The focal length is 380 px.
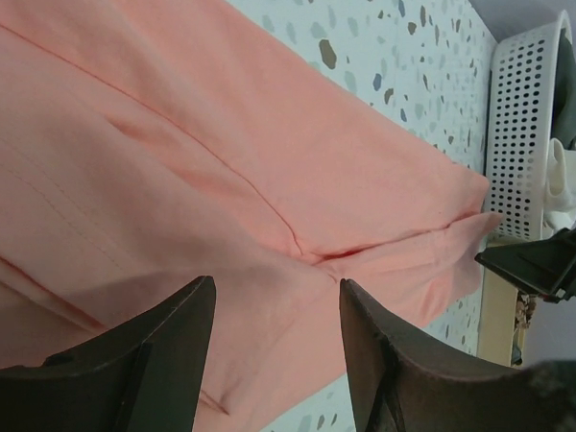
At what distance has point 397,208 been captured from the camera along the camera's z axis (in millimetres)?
342

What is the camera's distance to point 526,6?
0.526 metres

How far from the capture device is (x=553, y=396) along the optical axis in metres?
0.033

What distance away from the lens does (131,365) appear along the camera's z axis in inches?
2.84

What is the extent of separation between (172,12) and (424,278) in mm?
330

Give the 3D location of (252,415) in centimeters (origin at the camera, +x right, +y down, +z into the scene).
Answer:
(-1.9, 10.8, 20.0)

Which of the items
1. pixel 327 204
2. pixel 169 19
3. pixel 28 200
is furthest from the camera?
pixel 327 204

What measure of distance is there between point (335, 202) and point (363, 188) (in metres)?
0.041

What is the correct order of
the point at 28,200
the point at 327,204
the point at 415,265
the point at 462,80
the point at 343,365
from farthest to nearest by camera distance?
the point at 462,80 → the point at 415,265 → the point at 343,365 → the point at 327,204 → the point at 28,200

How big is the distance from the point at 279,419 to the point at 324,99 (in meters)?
0.210

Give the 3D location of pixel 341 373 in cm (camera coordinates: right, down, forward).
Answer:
(4.1, 12.1, 28.1)

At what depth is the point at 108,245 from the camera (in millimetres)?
141

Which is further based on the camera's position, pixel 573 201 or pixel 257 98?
pixel 573 201

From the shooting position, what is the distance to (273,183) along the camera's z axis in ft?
0.705

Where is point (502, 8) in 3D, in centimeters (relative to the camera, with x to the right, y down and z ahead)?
(30.8, -29.8, 52.9)

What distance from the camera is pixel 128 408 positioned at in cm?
7.0

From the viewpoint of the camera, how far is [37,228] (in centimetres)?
12.2

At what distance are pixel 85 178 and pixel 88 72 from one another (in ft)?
0.122

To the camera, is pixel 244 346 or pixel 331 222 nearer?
pixel 244 346

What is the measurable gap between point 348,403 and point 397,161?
212 mm

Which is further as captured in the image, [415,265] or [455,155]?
[455,155]

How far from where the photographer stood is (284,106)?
0.219 metres
